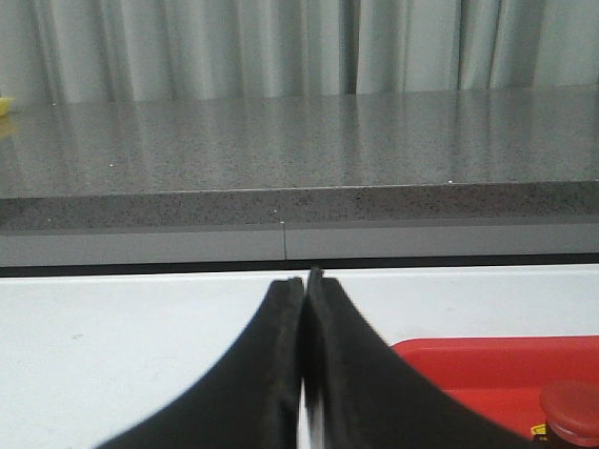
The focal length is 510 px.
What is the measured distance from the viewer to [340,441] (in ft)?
0.21

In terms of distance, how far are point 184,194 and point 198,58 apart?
0.64 m

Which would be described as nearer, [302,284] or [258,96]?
[302,284]

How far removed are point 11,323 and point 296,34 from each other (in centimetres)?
80.9

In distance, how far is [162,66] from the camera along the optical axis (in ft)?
3.67

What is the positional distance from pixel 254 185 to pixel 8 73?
2.778ft

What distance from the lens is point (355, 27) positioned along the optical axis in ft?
3.49

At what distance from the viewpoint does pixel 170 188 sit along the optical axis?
0.56 m

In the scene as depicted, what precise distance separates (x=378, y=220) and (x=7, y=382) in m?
0.36

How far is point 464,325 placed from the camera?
18.36 inches

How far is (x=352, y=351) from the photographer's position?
0.275 ft

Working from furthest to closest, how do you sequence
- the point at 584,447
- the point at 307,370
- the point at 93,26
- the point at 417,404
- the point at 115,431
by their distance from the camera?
1. the point at 93,26
2. the point at 115,431
3. the point at 584,447
4. the point at 307,370
5. the point at 417,404

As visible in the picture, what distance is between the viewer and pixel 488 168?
1.857 ft

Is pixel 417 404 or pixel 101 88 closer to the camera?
pixel 417 404

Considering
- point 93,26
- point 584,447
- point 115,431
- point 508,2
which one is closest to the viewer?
point 584,447

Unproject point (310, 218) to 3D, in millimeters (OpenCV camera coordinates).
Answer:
(11, -7, 549)

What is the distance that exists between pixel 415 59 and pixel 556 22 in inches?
11.85

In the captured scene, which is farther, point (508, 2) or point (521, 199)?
point (508, 2)

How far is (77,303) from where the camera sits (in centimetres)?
53.6

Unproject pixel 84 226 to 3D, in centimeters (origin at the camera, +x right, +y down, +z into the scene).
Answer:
(-23.3, 0.2, 56.6)

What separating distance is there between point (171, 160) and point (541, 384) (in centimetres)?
48.5

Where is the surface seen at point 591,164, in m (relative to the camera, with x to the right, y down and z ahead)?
(0.315, -0.065, 0.558)

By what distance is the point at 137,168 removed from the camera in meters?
0.64
